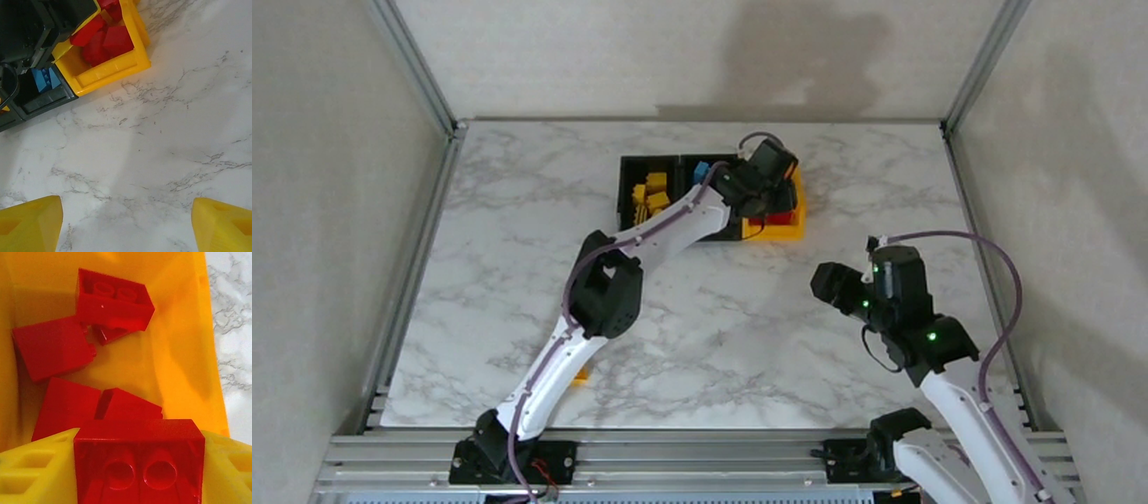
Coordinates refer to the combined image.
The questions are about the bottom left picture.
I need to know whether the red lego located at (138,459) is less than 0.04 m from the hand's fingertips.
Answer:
yes
